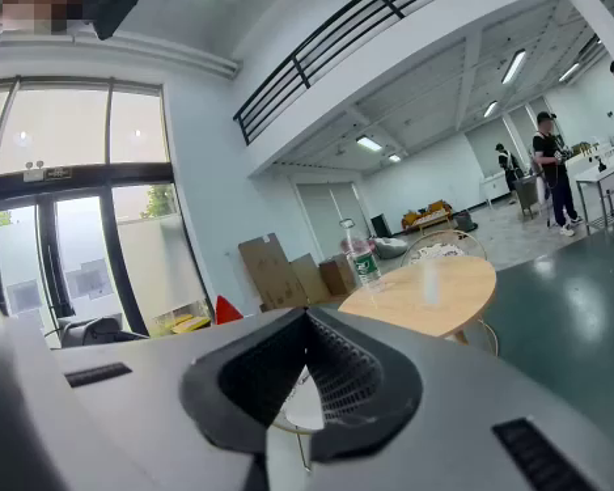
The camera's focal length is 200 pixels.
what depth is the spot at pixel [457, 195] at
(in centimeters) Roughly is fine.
491

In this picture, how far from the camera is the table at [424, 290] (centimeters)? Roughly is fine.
61

